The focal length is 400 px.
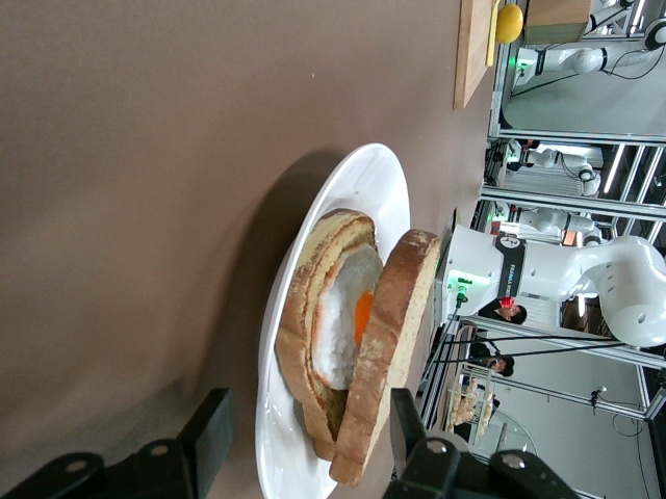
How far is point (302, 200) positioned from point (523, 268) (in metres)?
0.640

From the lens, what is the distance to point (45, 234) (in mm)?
104

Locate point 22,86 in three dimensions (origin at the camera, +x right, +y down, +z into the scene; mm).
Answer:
(-74, -39, 94)

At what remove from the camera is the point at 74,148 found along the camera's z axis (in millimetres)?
107

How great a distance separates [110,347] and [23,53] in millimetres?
84

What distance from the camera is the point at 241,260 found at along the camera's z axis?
18.4 centimetres

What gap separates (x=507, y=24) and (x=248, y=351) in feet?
3.150

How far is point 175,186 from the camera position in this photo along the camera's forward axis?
14.1 centimetres

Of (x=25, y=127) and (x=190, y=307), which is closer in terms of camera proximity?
(x=25, y=127)

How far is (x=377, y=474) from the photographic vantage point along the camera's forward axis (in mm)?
563

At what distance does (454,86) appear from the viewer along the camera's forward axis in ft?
2.002

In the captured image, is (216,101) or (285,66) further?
(285,66)

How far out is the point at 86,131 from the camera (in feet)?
0.358

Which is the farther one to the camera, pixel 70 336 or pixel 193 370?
pixel 193 370

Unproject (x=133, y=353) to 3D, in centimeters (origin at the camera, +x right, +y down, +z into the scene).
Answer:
(-6.9, 3.4, 13.6)

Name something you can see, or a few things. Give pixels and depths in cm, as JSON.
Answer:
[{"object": "fried egg", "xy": [343, 322], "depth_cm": 22.9}, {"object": "top slice", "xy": [380, 364], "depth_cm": 20.7}]

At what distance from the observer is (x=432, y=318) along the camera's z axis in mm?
839

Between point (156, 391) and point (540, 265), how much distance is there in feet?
2.429
